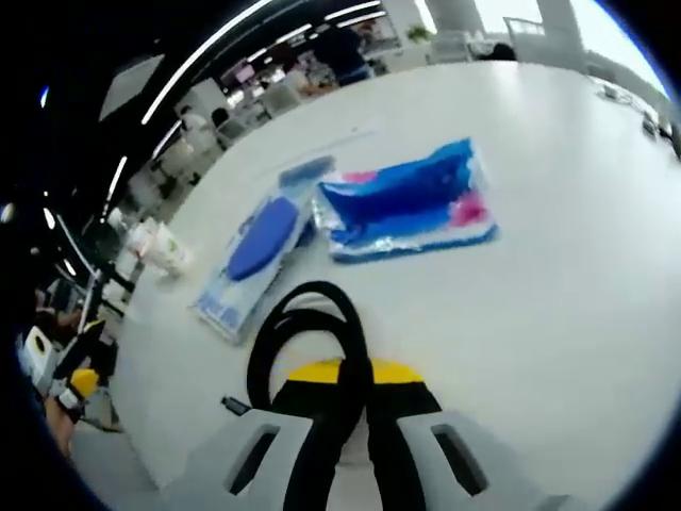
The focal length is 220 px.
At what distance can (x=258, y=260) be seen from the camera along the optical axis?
0.668ft

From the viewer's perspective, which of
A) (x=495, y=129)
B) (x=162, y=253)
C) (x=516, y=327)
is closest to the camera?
(x=516, y=327)

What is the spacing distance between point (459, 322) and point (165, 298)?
0.427m

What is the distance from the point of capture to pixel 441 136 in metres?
0.234

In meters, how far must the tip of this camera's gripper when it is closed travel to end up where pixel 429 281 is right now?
0.057

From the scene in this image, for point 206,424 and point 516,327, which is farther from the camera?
point 206,424

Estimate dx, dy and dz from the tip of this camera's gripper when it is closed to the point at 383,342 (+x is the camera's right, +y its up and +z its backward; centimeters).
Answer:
(0.7, 0.6, -0.1)

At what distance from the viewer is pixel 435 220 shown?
16.2cm

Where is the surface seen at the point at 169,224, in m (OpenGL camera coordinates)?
(-0.640, 0.123, -0.592)

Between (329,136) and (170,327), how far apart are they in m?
0.406

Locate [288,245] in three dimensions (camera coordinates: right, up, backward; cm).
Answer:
(-5.7, 1.2, -19.7)

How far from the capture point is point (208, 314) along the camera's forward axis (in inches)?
7.02

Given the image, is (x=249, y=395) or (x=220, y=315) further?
(x=220, y=315)

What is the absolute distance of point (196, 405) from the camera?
14.5 centimetres

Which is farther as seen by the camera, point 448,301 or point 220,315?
point 220,315

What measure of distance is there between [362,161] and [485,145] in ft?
0.496

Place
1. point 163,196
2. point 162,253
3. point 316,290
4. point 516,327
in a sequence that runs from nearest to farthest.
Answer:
point 516,327 → point 316,290 → point 162,253 → point 163,196

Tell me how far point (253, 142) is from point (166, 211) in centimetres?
466.9

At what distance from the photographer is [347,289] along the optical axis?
161 millimetres

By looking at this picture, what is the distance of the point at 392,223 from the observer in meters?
0.177

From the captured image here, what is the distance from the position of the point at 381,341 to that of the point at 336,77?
2.696 metres

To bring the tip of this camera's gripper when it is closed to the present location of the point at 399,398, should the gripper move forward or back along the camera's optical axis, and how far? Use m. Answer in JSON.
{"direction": "back", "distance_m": 0.057}

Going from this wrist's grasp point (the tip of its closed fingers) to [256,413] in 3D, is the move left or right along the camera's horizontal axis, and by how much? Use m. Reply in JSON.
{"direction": "left", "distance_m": 0.042}

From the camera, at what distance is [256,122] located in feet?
8.104

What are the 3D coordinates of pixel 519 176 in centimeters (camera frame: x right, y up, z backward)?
(15.4, 7.7, -15.6)

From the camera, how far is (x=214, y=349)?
0.177 meters

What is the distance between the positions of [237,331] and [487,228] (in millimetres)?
207
